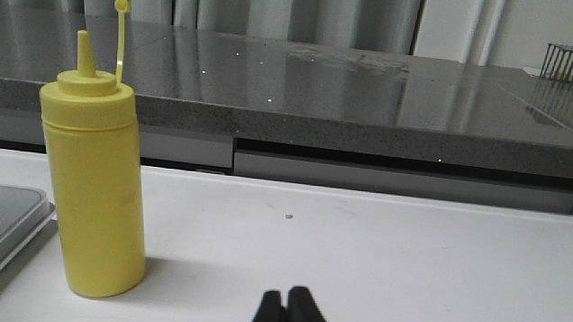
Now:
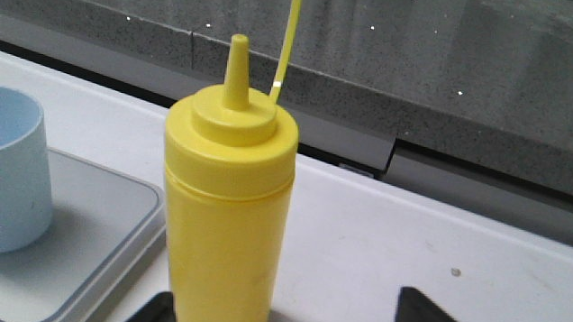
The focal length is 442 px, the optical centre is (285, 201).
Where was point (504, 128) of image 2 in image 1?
[299, 114]
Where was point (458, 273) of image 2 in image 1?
[290, 217]
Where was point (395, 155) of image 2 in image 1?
[236, 153]
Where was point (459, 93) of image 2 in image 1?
[269, 100]
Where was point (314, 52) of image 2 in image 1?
[158, 87]
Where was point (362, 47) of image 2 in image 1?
[196, 82]
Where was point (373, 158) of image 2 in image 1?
[221, 160]
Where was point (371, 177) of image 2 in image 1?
[222, 174]
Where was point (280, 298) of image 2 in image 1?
[156, 250]
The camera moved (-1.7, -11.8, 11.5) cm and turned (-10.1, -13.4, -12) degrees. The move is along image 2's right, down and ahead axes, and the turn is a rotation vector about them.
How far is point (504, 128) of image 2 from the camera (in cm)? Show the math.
Match in image 1: (299, 114)
Lens distortion: small
With the camera's turn undone = (299, 114) rotated by (10.1, 13.4, 12) degrees = (437, 41)
Disparity in y = 41 - 128 = -87 px
Pixels from centre = 41 - 201 = -160 px
Depth = (focal length * move down - pixels from centre * move ahead) / disparity = (442 * (-11.8) - (-160) * 11.5) / (-87) = (-5215.6 - (-1840)) / (-87) = -3375.6 / (-87) = 38.8 cm
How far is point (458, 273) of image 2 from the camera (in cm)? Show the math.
Match in image 1: (290, 217)
Lens distortion: small
With the camera's turn undone = (290, 217) rotated by (10.1, 13.4, 12) degrees = (400, 150)
Disparity in y = 150 - 273 = -123 px
Pixels from centre = 150 - 201 = -51 px
Depth = (focal length * move down - pixels from centre * move ahead) / disparity = (442 * (-11.8) - (-51) * 11.5) / (-123) = (-5215.6 - (-586.5)) / (-123) = -4629.1 / (-123) = 37.6 cm
